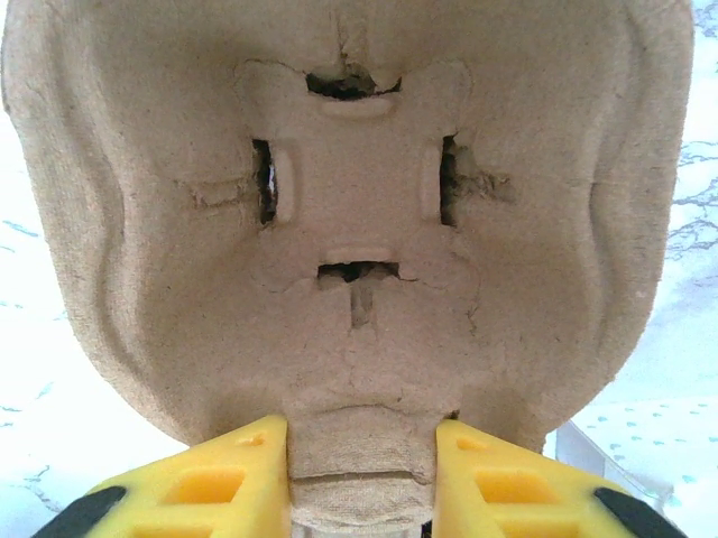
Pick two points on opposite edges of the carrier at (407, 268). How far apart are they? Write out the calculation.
Actual span ≈ 10.4 cm
Endpoints: (56, 268), (660, 268)
Span in the image = 660 - 56 = 604 px
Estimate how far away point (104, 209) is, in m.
0.073
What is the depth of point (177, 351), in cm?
8.6
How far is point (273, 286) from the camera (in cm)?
10.2
